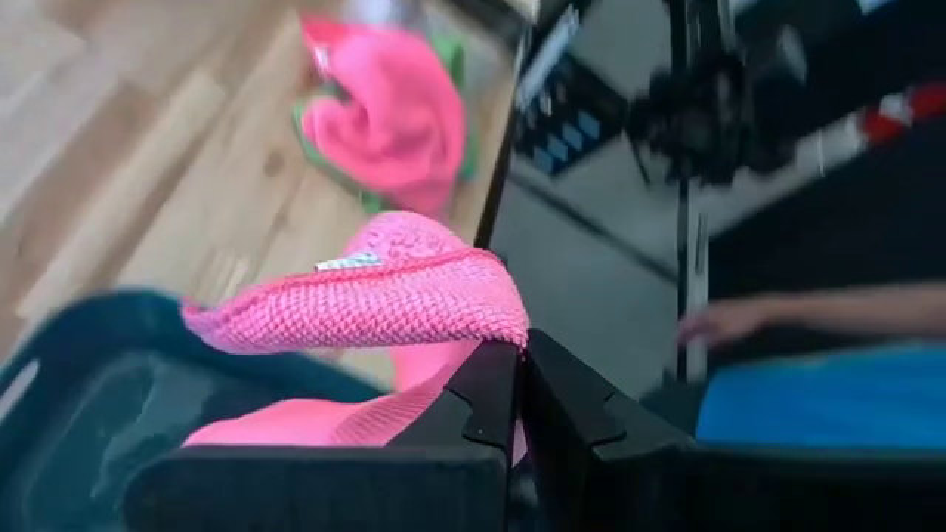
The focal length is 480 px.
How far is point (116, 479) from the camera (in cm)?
36.1
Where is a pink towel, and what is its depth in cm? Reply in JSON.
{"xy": [389, 133], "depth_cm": 52.5}
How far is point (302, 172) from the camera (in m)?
0.528
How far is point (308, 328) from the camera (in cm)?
11.1
